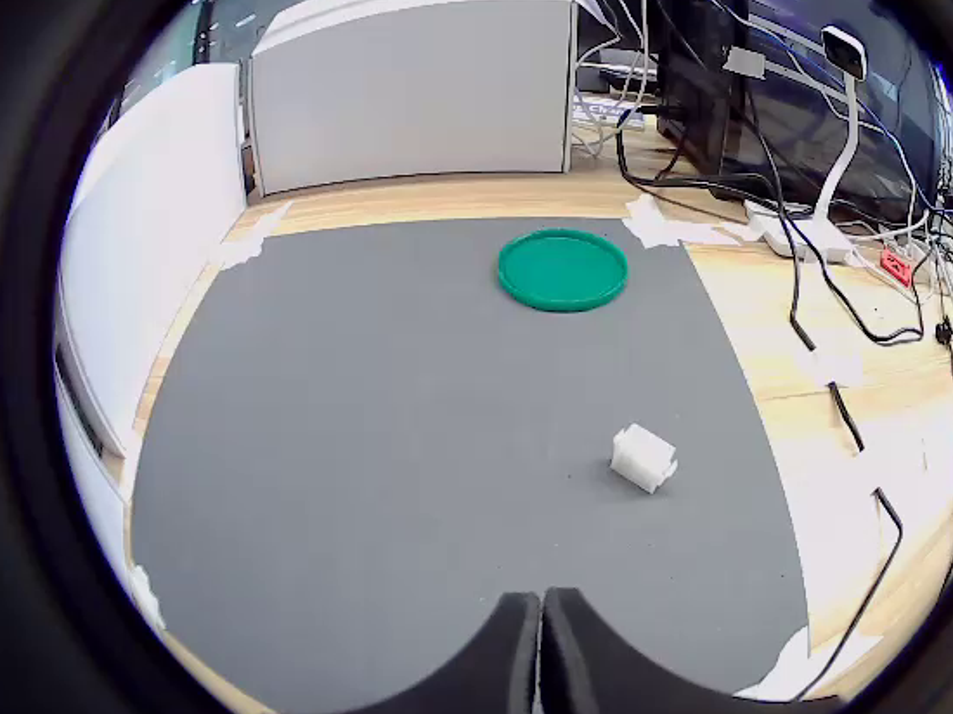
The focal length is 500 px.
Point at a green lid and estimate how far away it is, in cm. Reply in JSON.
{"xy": [555, 269], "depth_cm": 32.4}
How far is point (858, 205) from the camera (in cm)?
45.4
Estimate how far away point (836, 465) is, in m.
0.21
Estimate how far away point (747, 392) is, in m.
0.25
